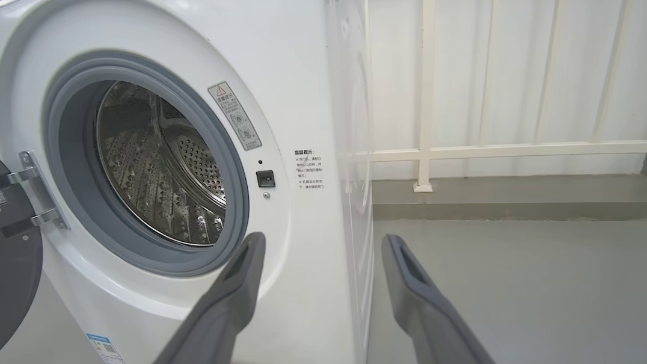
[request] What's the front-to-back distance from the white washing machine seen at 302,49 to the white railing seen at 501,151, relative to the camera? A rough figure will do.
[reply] About 73 cm.
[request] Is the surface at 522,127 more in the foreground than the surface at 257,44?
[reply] No.
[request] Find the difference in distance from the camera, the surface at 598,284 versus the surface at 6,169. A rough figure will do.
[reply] About 32 cm.
